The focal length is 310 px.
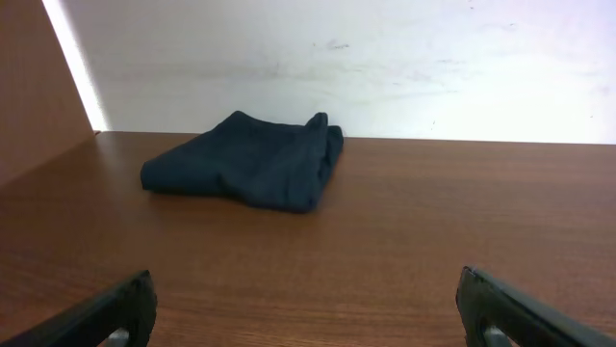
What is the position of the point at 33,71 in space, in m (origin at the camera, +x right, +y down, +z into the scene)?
(-0.501, -0.186, 0.562)

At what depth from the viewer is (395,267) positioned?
329mm

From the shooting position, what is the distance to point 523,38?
50.3cm

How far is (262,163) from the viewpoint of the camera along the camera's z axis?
0.468 m

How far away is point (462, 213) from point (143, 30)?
63.4 centimetres

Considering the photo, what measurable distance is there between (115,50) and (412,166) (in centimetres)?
61.1

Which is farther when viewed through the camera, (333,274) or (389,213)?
(389,213)

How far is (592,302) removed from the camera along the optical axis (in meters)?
0.284

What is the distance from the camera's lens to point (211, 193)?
0.449 meters

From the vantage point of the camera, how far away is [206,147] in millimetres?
512

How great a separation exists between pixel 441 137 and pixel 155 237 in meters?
0.521

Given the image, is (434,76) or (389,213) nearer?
(389,213)

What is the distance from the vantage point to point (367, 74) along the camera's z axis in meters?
0.566

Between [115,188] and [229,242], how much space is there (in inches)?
9.82

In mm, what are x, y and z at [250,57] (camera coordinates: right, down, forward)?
(-108, -217, 581)

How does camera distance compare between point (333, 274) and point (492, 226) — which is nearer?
point (333, 274)

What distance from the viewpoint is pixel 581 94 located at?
534 millimetres
